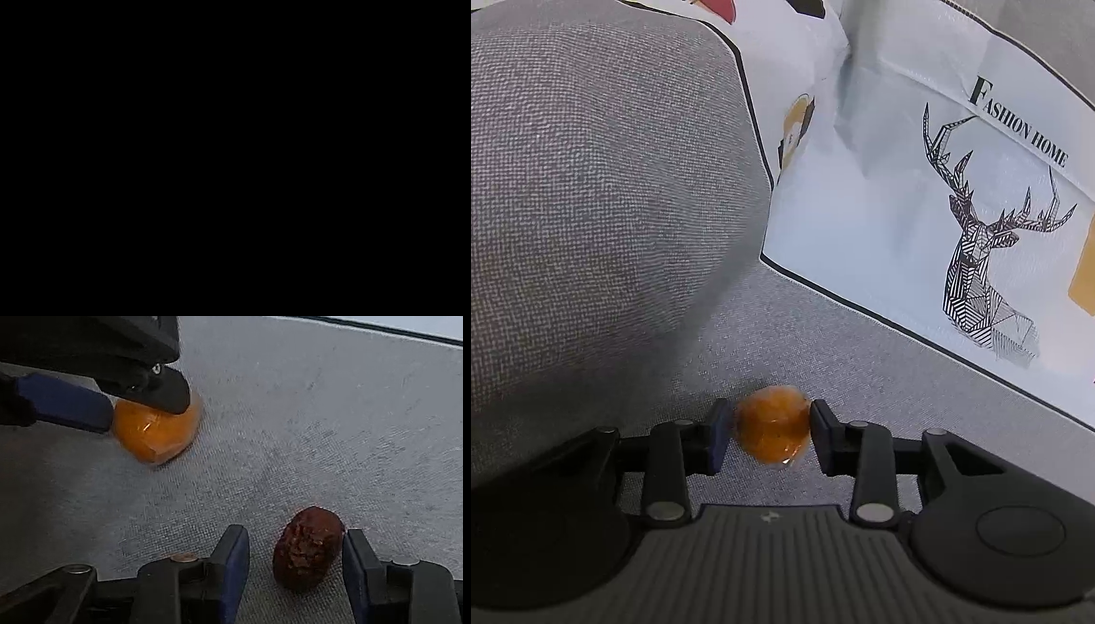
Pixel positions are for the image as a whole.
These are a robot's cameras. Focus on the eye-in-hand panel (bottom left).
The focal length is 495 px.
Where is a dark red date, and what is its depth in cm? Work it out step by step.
Pixel: (306, 555)
Edges: (285, 589), (327, 510)
Size in pixels = √((327 − 285)² + (589 − 510)²) = 89 px
Real size ≈ 3.3 cm
Distance = focal length × real size / size in pixels = 495 × 3.3 / 89 = 18.4 cm
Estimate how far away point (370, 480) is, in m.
0.21
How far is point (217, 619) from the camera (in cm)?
9.5
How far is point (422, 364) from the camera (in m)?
0.25
